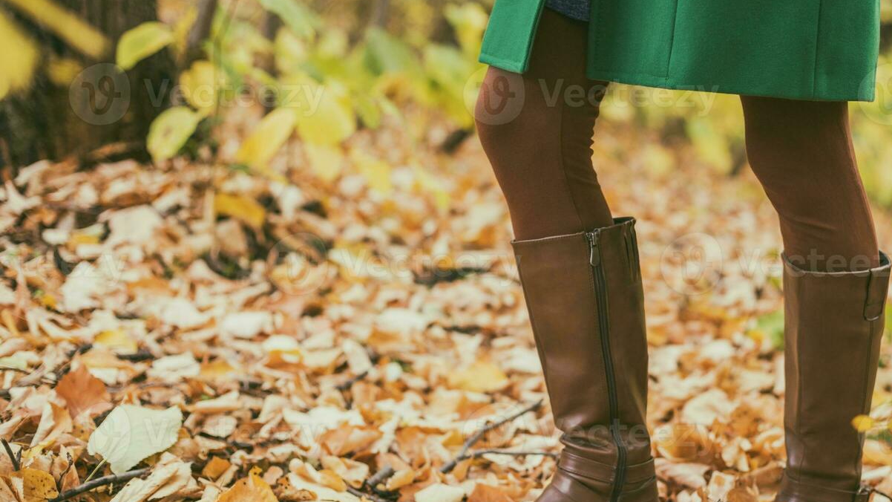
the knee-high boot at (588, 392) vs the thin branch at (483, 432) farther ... thin branch
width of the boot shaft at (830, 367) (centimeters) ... 11
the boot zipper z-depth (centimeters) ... 123
